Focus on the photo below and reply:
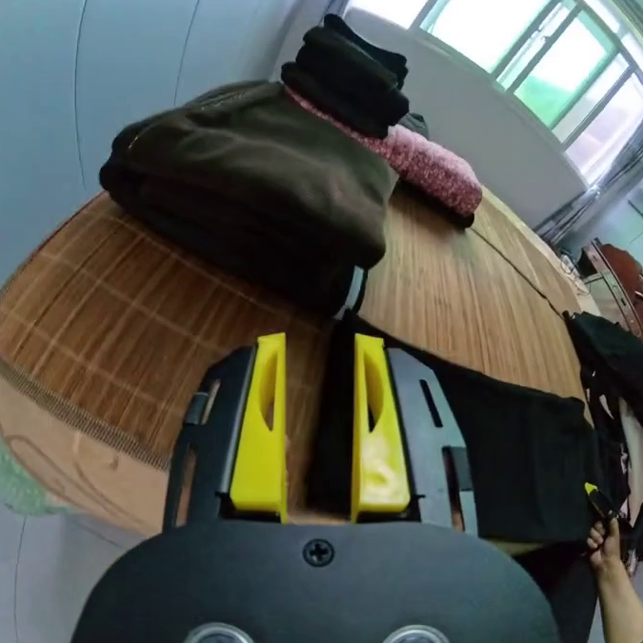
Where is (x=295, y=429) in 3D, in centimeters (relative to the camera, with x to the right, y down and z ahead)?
(-2.7, 11.3, 26.7)

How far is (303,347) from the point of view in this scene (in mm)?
329

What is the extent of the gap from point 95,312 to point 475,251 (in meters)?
0.90

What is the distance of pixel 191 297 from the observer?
11.61 inches

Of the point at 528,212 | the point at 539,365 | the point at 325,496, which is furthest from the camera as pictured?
the point at 528,212

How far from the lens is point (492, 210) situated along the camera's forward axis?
1.22 metres

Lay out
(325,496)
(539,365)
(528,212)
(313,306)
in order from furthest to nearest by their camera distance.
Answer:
(528,212)
(539,365)
(313,306)
(325,496)

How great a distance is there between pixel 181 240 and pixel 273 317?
5.87 inches

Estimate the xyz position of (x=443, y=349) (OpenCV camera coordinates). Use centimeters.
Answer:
(20.7, 4.4, 42.8)

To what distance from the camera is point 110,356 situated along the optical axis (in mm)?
219

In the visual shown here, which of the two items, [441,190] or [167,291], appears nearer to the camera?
[167,291]

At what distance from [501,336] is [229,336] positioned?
0.58 metres

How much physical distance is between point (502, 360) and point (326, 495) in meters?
0.48

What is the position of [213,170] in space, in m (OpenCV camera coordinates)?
(-0.101, -0.144, 0.223)

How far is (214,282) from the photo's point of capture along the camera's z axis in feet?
1.05

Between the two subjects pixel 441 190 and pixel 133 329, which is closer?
pixel 133 329

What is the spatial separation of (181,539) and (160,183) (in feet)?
1.01

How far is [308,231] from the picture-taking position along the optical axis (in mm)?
256

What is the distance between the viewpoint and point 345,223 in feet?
0.85

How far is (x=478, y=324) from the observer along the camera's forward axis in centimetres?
52.5

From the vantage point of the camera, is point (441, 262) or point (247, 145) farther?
point (441, 262)

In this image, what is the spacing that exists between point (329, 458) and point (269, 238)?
0.23 meters

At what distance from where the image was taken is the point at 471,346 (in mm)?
471
